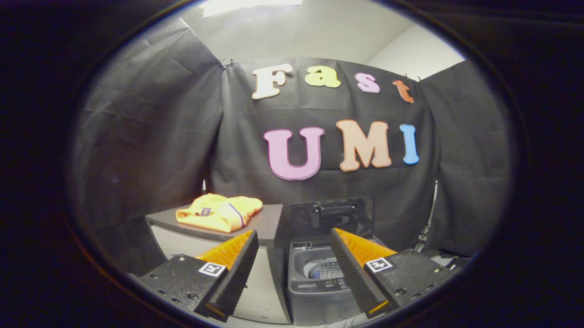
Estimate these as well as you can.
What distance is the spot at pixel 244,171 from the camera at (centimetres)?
79.4 cm
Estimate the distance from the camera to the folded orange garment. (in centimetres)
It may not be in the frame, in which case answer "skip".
28.5 cm
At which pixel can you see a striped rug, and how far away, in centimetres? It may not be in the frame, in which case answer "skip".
skip
